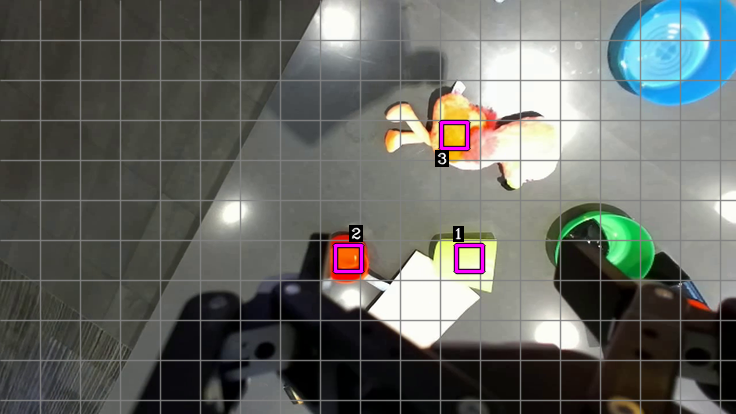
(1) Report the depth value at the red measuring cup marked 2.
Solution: 685 mm
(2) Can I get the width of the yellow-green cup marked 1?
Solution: 85 mm
